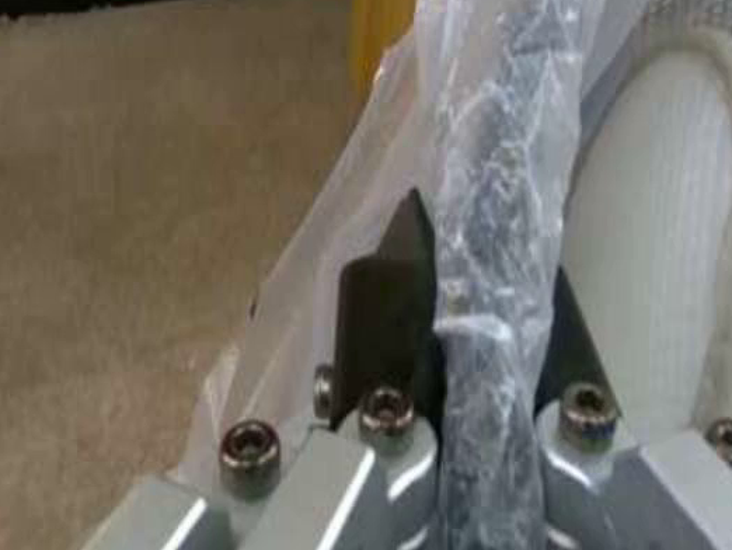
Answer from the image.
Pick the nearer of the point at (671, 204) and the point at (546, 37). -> point at (546, 37)
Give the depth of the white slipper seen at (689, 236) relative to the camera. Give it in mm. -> 146
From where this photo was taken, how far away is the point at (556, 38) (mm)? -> 111
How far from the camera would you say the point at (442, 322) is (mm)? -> 104
